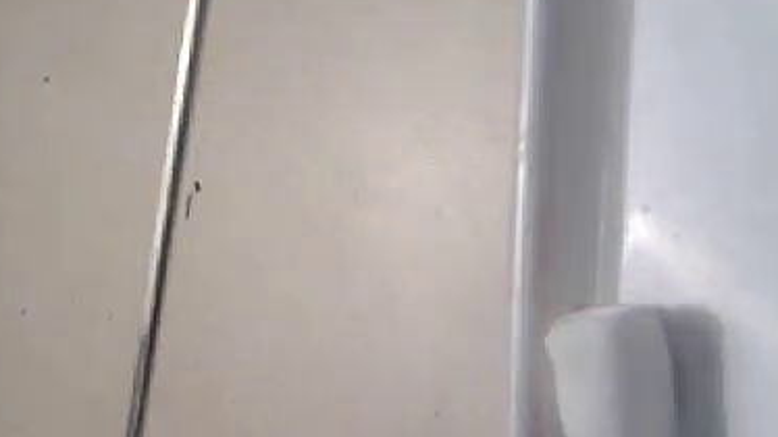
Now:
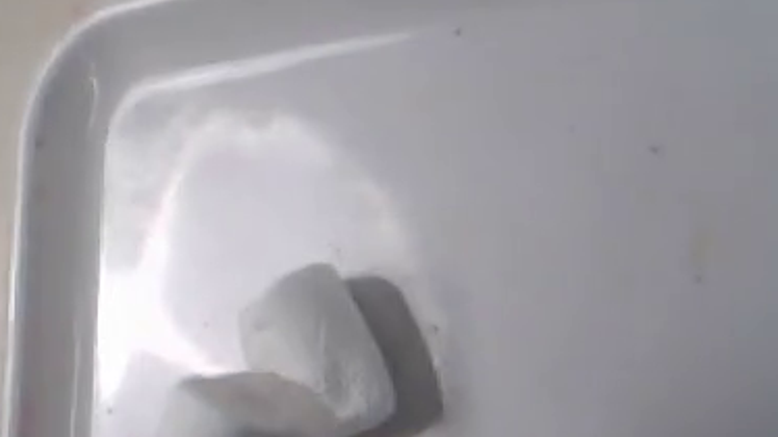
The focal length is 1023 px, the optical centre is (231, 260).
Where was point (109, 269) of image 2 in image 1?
[647, 52]
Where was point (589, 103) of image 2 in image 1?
out of view
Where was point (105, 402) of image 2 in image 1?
[640, 203]
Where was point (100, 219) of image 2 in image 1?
out of view
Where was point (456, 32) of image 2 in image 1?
out of view
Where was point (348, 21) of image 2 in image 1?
out of view
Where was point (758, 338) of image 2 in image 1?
out of view
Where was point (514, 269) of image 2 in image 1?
out of view
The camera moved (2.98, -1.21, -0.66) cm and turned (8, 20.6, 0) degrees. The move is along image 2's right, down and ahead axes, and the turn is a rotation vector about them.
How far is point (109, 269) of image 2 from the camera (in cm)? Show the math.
Same point in image 1: (647, 52)
Lens distortion: small
Corrected for the turn = (647, 52) rotated by (-8, -20.6, 0) degrees = (254, 209)
Disparity in x = 254 - 109 = 145 px
Pixels from centre = 254 - 231 = 23 px
Depth = (focal length * move right - pixels from centre * move ahead) / disparity = (1023 * 2.98 - 23 * (-0.66)) / 145 = (3048.54 - (-15.18)) / 145 = 3063.72 / 145 = 21.1 cm
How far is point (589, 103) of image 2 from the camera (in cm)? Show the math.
Same point in image 1: out of view, so can't triangulate
Estimated depth ≈ 15.5 cm
